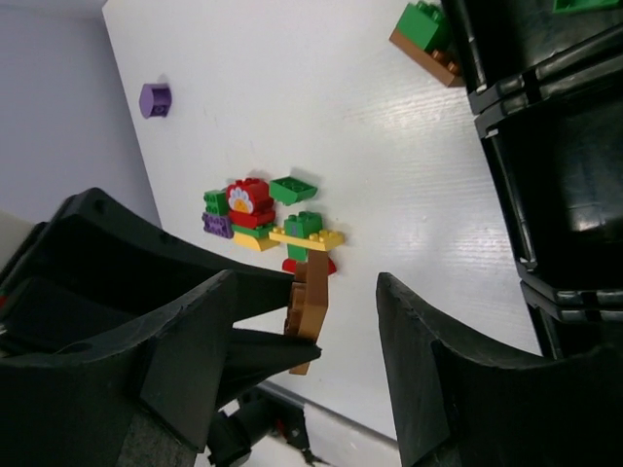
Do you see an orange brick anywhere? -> yes
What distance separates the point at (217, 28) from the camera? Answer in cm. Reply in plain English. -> Relative to the camera, the point at (217, 28) sits at a depth of 48.4cm.
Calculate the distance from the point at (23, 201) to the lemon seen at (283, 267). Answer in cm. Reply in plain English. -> I don't see the lemon anywhere in the frame.
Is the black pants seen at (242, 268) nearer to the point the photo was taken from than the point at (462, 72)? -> This photo doesn't show any black pants.
